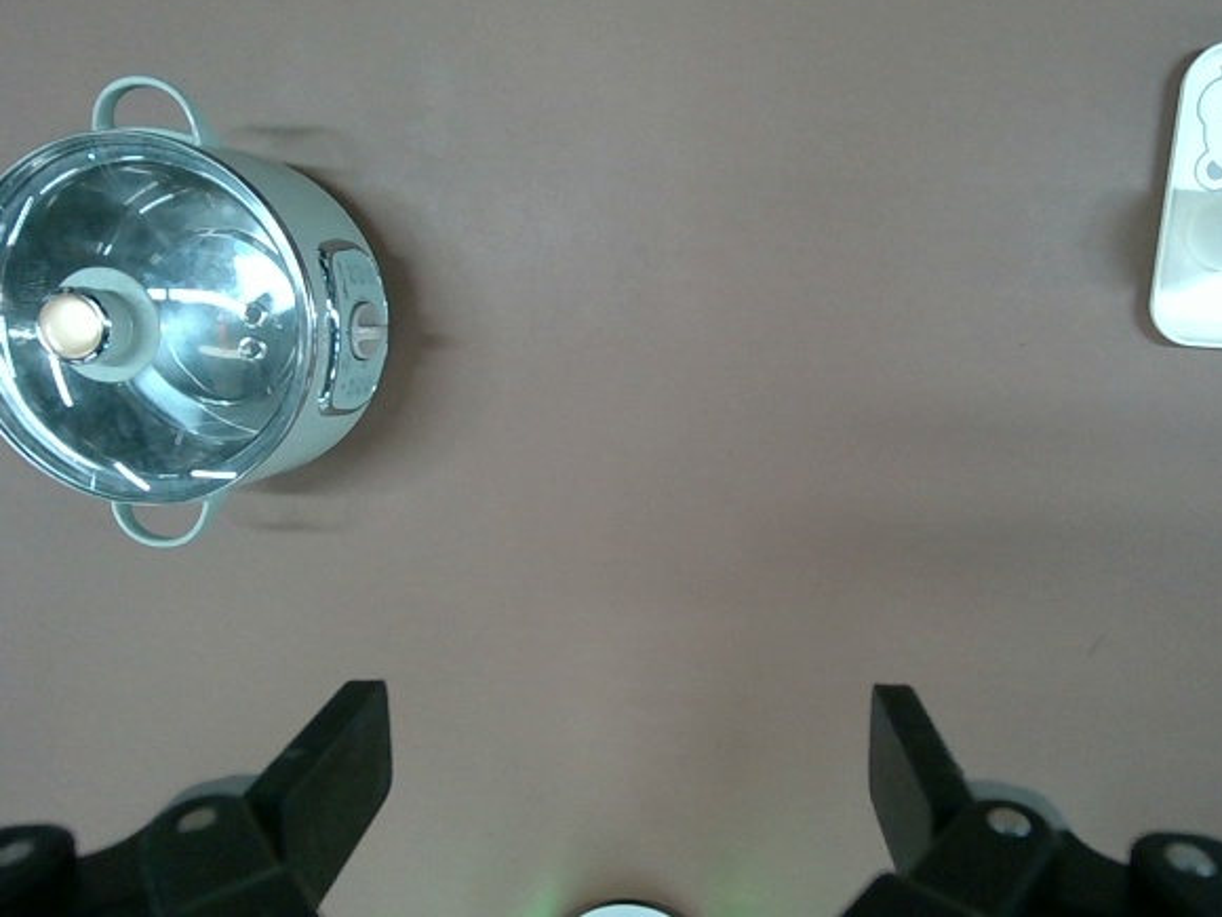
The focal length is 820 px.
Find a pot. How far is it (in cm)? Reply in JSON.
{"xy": [178, 313], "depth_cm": 58.7}
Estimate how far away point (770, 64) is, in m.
0.614
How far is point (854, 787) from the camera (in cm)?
69.6
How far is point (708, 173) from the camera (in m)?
0.628
